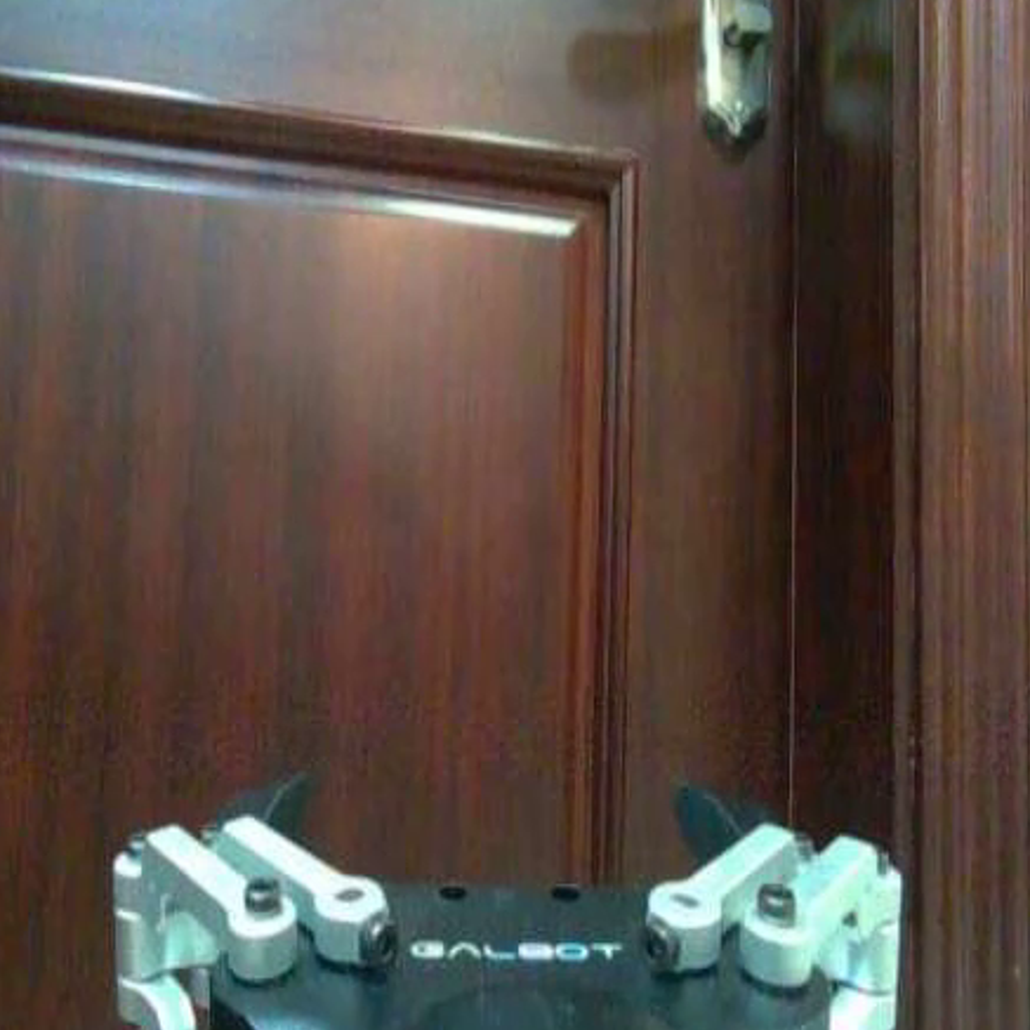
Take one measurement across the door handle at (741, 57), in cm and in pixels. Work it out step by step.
True span ≈ 4.7 cm
Edges: (701, 57), (769, 57)
Span in the image = 769 − 701 = 68 px
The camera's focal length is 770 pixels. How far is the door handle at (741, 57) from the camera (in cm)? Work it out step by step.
Distance from the camera = focal length × true span / span in the image = 770 × 4.7 / 68 = 53.2 cm
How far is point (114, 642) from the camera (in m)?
0.466
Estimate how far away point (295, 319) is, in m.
0.491
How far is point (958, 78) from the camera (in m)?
0.433
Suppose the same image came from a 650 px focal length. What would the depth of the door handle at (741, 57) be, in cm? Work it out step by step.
Distance from the camera = focal length × true span / span in the image = 650 × 4.7 / 68 = 44.9 cm
